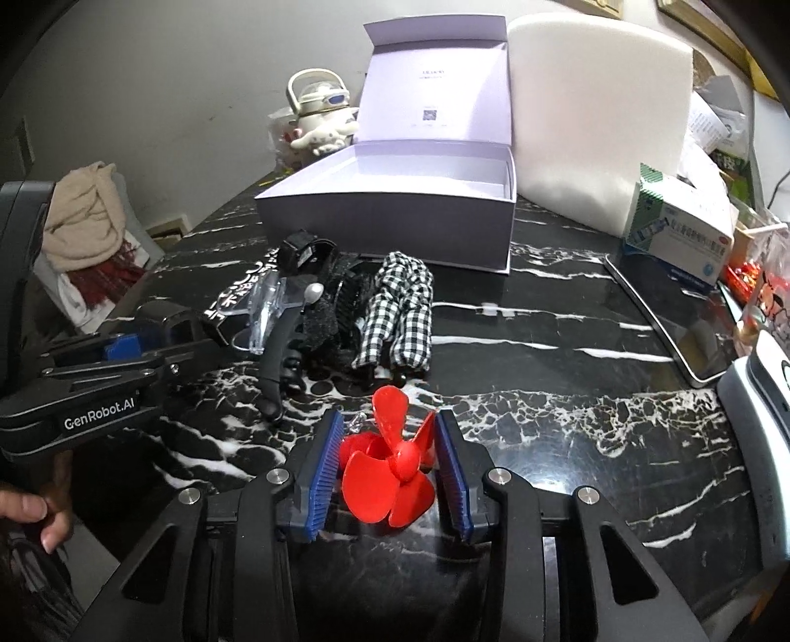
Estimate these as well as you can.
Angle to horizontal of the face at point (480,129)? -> 54 deg.
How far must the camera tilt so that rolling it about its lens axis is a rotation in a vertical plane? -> 43 deg.
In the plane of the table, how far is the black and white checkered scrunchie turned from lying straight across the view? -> 79 deg.
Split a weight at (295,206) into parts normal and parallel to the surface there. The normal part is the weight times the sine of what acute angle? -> 1 deg.
